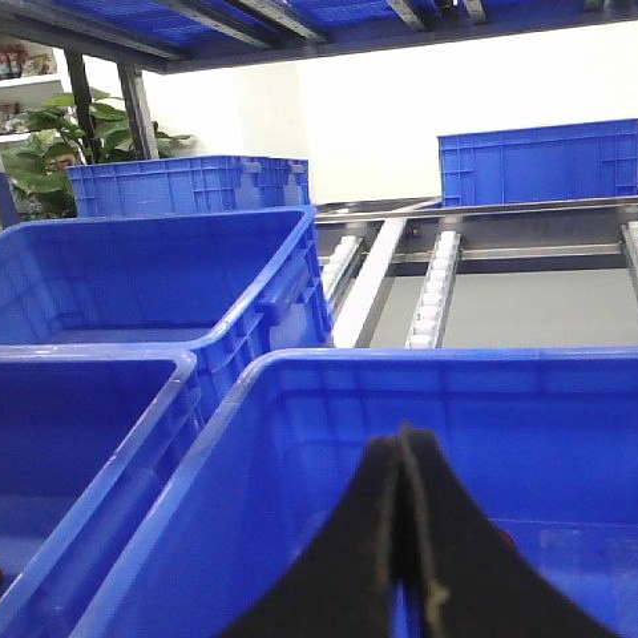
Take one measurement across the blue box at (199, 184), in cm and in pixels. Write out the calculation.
Real size ≈ 61.7 cm
Opposite edges: (74, 192), (307, 178)
Apparent size = sqrt((307 - 74)^2 + (192 - 178)^2) = 233 px
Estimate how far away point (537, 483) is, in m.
0.496
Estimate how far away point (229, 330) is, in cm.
54.4
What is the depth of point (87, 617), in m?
0.308
